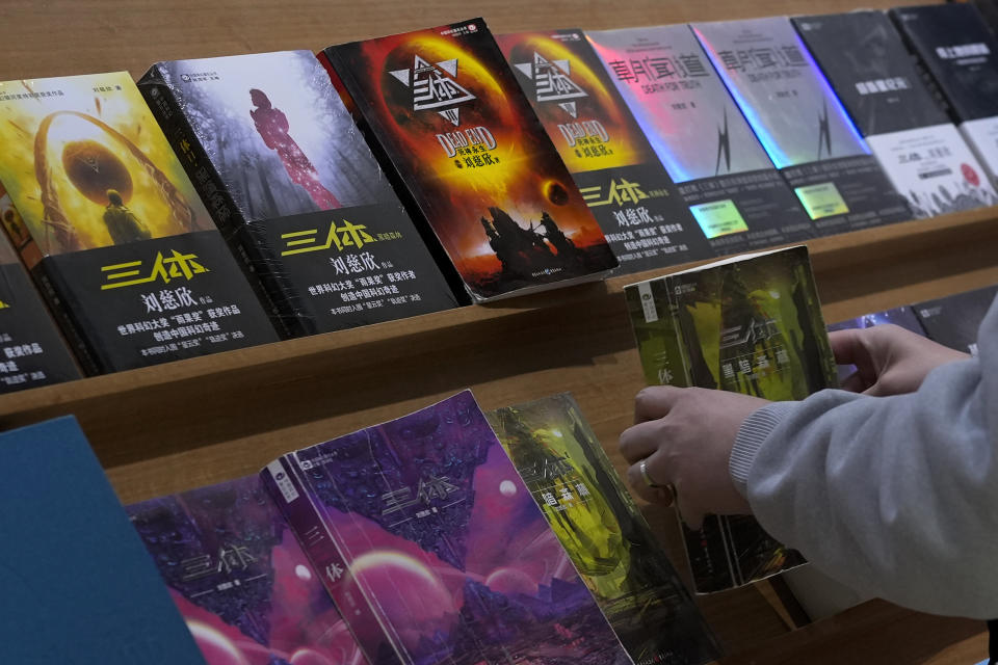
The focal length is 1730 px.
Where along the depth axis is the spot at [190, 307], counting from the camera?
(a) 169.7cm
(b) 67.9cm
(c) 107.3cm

(c) 107.3cm

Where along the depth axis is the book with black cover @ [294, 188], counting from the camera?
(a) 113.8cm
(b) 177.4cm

(a) 113.8cm

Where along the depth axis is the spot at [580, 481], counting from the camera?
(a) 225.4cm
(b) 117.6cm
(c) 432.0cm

(b) 117.6cm

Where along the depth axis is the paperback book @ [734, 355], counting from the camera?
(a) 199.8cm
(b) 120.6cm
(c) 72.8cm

(b) 120.6cm

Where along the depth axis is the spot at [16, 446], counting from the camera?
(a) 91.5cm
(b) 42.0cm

(a) 91.5cm

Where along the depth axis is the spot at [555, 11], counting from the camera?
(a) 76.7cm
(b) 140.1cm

(b) 140.1cm

